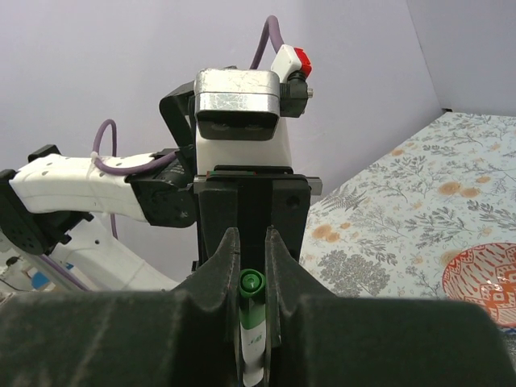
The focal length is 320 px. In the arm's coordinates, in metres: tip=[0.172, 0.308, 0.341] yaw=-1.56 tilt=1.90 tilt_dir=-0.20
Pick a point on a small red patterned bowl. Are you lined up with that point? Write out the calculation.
Small red patterned bowl: pixel (479, 277)
Where the gripper would land if it went straight down: below the picture
Error right in the picture ~ 0.146 m
Error up in the picture ~ 0.190 m
Picture right, in the arm's axes = (cos(yaw), sin(yaw)) = (cos(-1.56), sin(-1.56)) = (0.011, -1.000)
Picture up, in the arm's axes = (-sin(yaw), cos(yaw)) = (1.000, 0.011)
Move = error right * picture right + error up * picture up = 0.146 * (0.011, -1.000) + 0.190 * (1.000, 0.011) = (0.192, -0.144) m
Goal = tip + move = (0.172, 0.308) + (0.192, -0.144) = (0.364, 0.164) m
Length of the move = sqrt(0.192**2 + (-0.144)**2) = 0.240 m
Lined up (within 0.02 m)? 0.240 >= 0.02, so no
